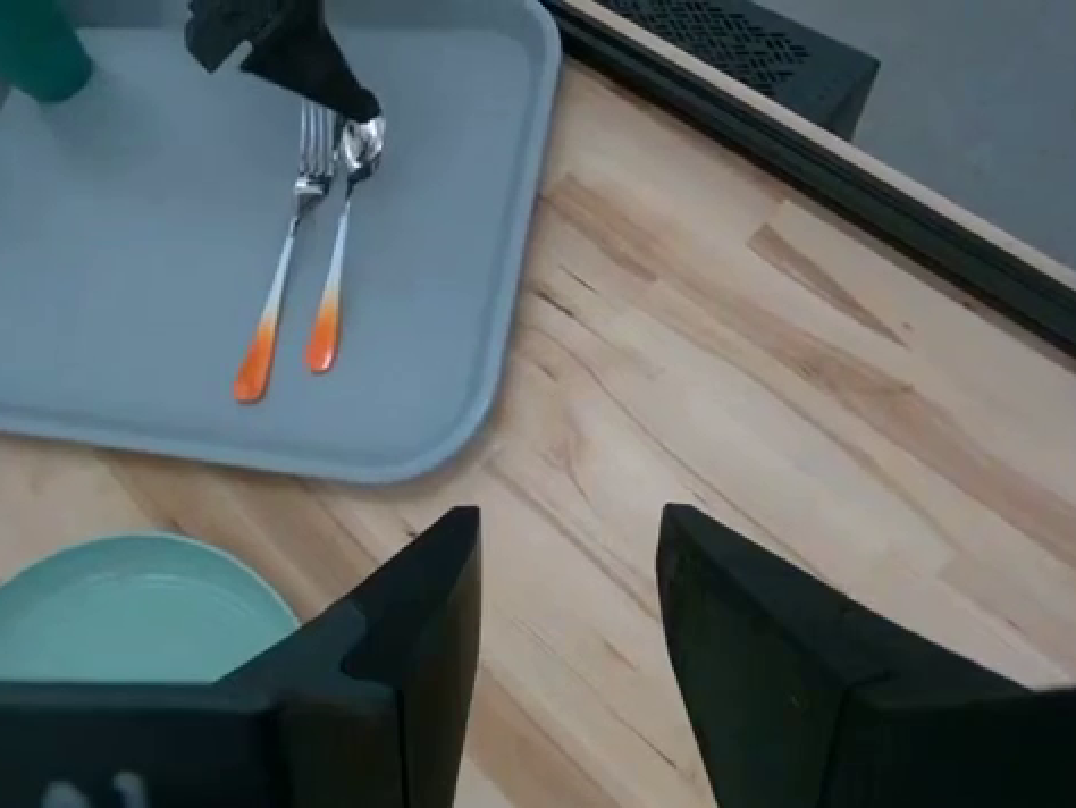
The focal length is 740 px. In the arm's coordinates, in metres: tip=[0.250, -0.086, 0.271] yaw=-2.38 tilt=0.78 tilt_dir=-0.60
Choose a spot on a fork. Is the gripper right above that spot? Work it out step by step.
Fork: at (253, 377)
Going straight down, the gripper lands at: (638, 670)
Offset right in the image ~ -0.220 m
Offset up in the image ~ 0.168 m
Image right, in the arm's axes = (cos(yaw), sin(yaw)) = (cos(-2.38), sin(-2.38)) = (-0.724, -0.690)
Image up, in the arm's axes = (-sin(yaw), cos(yaw)) = (0.690, -0.724)
Move = offset right * image right + offset up * image up = -0.220 * (-0.724, -0.690) + 0.168 * (0.690, -0.724) = (0.275, 0.030) m
New position = tip + move = (0.250, -0.086) + (0.275, 0.030) = (0.525, -0.056) m
Length of the move = sqrt(0.275**2 + 0.030**2) = 0.277 m
Lined up (within 0.02 m)? 0.277 >= 0.02, so no
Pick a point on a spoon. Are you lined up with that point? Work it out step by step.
Spoon: at (364, 135)
Going straight down, the gripper lands at: (638, 670)
Offset right in the image ~ -0.156 m
Offset up in the image ~ 0.333 m
Image right, in the arm's axes = (cos(yaw), sin(yaw)) = (cos(-2.38), sin(-2.38)) = (-0.724, -0.690)
Image up, in the arm's axes = (-sin(yaw), cos(yaw)) = (0.690, -0.724)
Move = offset right * image right + offset up * image up = -0.156 * (-0.724, -0.690) + 0.333 * (0.690, -0.724) = (0.343, -0.133) m
New position = tip + move = (0.250, -0.086) + (0.343, -0.133) = (0.593, -0.219) m
Length of the move = sqrt(0.343**2 + (-0.133)**2) = 0.368 m
Lined up (within 0.02 m)? 0.368 >= 0.02, so no
